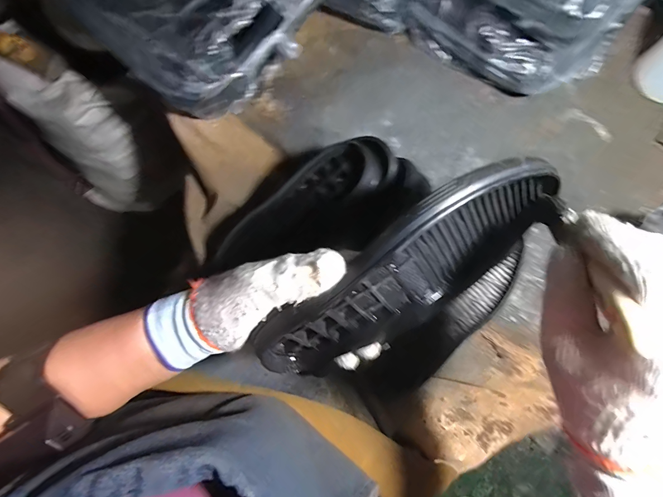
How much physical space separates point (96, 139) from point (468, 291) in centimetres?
79.0

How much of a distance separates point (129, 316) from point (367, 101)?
41.7cm

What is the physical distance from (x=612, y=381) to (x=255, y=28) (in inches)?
19.03

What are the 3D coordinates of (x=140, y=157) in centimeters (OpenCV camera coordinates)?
(-45.1, -21.7, 79.3)

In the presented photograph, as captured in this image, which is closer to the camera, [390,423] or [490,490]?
[390,423]

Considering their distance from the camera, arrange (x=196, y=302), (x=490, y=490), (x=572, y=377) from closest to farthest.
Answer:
(x=572, y=377) → (x=196, y=302) → (x=490, y=490)

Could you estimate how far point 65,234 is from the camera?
1.110 meters

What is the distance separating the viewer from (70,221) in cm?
109.2

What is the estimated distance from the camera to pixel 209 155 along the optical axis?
19.20 inches

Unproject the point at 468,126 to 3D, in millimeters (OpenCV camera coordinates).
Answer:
(205, -181, 475)

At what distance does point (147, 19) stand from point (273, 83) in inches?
6.54

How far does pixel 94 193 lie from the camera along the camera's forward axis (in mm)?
1024

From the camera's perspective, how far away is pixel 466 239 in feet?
0.818

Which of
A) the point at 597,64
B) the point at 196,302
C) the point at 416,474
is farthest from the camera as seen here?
the point at 597,64

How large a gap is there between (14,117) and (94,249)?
1.672 feet

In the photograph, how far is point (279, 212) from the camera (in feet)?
1.344

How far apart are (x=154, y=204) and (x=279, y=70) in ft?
2.187

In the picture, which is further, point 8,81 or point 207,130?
point 8,81

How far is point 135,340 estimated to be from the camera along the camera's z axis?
0.869ft

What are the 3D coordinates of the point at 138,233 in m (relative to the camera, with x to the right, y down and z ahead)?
(-0.684, -0.053, 1.182)

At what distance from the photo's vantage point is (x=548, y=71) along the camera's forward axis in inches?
17.17

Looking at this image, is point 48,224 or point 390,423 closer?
point 390,423

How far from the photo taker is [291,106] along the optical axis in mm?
484
